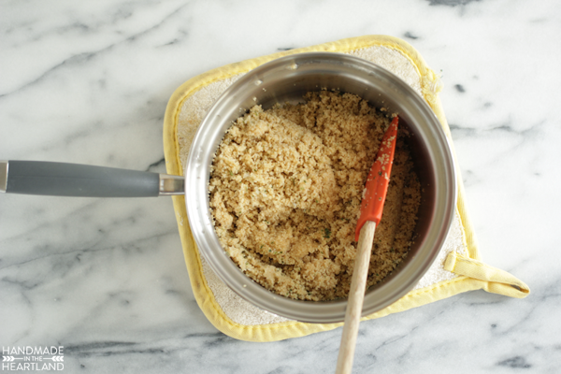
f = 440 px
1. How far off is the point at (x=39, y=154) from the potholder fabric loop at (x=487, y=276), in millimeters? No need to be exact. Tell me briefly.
Approximately 352 mm.
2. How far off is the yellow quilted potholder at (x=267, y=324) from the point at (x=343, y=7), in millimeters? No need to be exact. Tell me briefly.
Approximately 252 mm.
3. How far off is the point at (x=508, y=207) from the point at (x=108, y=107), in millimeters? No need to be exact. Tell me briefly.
Approximately 323 mm.
